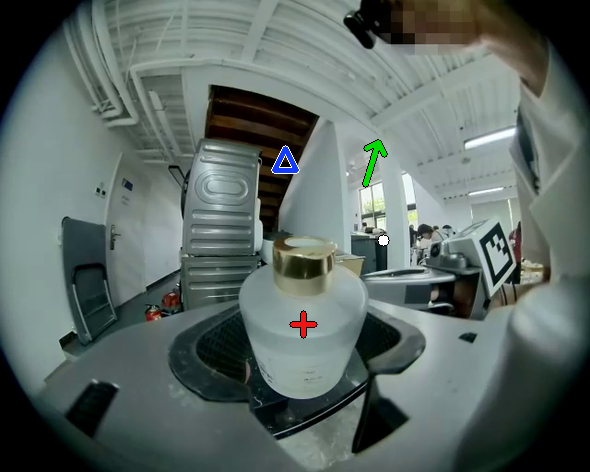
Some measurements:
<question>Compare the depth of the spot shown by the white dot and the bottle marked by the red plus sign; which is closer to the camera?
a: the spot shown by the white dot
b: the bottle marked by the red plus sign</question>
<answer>b</answer>
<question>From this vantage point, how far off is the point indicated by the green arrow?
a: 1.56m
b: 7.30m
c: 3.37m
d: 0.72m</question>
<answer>a</answer>
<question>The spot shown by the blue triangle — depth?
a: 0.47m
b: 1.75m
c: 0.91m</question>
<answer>b</answer>
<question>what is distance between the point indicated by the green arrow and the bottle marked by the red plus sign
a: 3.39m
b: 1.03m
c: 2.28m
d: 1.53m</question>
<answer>c</answer>
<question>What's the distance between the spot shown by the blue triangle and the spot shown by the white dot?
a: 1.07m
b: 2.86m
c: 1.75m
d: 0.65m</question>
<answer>c</answer>
